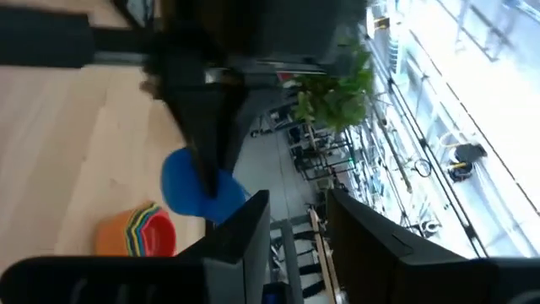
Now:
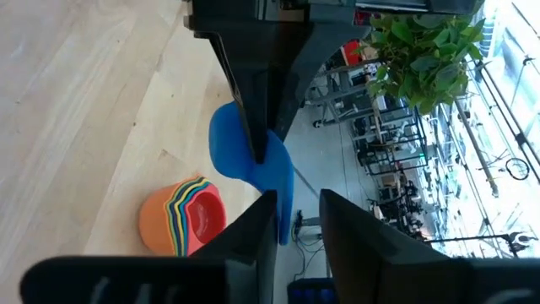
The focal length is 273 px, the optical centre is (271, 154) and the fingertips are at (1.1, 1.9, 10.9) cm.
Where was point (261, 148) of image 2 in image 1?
[214, 185]
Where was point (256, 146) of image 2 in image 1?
[209, 184]
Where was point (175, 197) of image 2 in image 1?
[131, 222]
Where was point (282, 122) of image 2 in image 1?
[229, 159]
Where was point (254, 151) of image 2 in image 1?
[207, 189]
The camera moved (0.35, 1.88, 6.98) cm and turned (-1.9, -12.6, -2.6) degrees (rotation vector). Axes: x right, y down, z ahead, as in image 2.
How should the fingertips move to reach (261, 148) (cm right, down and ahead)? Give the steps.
Same point in image 1: (214, 185)
Lens distortion: small
Corrected for the turn = (214, 185) rotated by (1.9, 12.6, 2.6) degrees = (274, 174)
Disparity in y = 174 − 148 = 26 px
Pixels from centre = 174 − 154 = 20 px
Depth = (focal length × move down − pixels from centre × move ahead) / disparity = (273 × 1.88 − 20 × 6.98) / 26 = (513.24 − 139.6) / 26 = 373.64 / 26 = 14.4 cm
Right of the camera = (x − centre x) × depth / focal length = (261 − 271) × 14.4 / 273 = -0.5 cm
Down from the camera = (y − centre y) × depth / focal length = (148 − 154) × 14.4 / 273 = -0.3 cm
From the fingertips = (right, down, depth) − fingertips = (-0.5, -0.3, 14.4) − (1.1, 1.9, 10.9) = (-1.6, -2.2, 3.5) cm
Between the fingers? no
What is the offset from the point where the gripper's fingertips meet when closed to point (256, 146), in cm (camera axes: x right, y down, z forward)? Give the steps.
Same point in image 1: (209, 184)
Lens distortion: small
Corrected for the turn = (209, 184) rotated by (1.9, 12.6, 2.6) degrees = (269, 173)
Disparity in y = 173 − 146 = 27 px
Pixels from centre = 173 − 154 = 19 px
Depth = (focal length × move down − pixels from centre × move ahead) / disparity = (273 × 1.88 − 19 × 6.98) / 27 = (513.24 − 132.62) / 27 = 380.62 / 27 = 14.1 cm
Right of the camera = (x − centre x) × depth / focal length = (256 − 271) × 14.1 / 273 = -0.8 cm
Down from the camera = (y − centre y) × depth / focal length = (146 − 154) × 14.1 / 273 = -0.4 cm
From the fingertips = (right, down, depth) − fingertips = (-0.8, -0.4, 14.1) − (1.1, 1.9, 10.9) = (-1.9, -2.3, 3.2) cm
Between the fingers? no
